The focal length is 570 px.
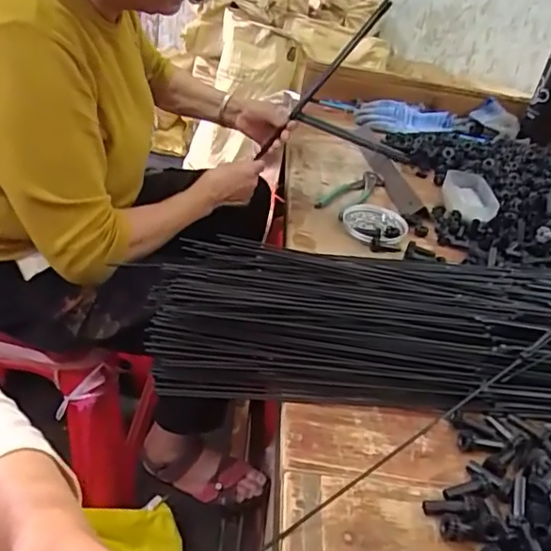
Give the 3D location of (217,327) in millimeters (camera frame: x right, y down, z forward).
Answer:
(-53, 48, 525)

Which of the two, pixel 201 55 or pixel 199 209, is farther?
pixel 201 55

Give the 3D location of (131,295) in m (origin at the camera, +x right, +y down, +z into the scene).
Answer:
(-0.210, 0.029, 0.829)

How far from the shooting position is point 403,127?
1114 millimetres

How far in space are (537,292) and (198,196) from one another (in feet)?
1.58

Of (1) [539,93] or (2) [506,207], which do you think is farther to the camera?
(1) [539,93]

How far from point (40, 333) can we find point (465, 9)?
225.8cm

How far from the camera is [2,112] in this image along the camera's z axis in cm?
62.2

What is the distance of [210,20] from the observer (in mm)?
2063

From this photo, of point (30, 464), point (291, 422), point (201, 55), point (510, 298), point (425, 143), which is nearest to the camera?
point (30, 464)

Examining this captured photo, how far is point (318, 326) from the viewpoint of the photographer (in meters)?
0.55

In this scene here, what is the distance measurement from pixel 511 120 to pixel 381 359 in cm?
80.7

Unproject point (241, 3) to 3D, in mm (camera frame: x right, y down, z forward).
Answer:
(-130, -1030, 2083)

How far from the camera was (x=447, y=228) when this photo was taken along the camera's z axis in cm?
79.5

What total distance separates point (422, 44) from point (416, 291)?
227.5 cm

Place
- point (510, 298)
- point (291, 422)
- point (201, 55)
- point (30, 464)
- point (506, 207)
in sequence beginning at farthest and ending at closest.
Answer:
1. point (201, 55)
2. point (506, 207)
3. point (510, 298)
4. point (291, 422)
5. point (30, 464)

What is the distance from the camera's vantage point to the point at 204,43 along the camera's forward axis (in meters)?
2.15

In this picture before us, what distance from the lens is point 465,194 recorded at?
889 mm

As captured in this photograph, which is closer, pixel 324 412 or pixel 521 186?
pixel 324 412

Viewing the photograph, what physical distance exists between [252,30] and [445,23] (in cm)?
107.0

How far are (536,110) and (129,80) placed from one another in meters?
0.79

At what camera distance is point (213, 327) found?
1.724 ft

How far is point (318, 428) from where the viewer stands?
49.7 cm
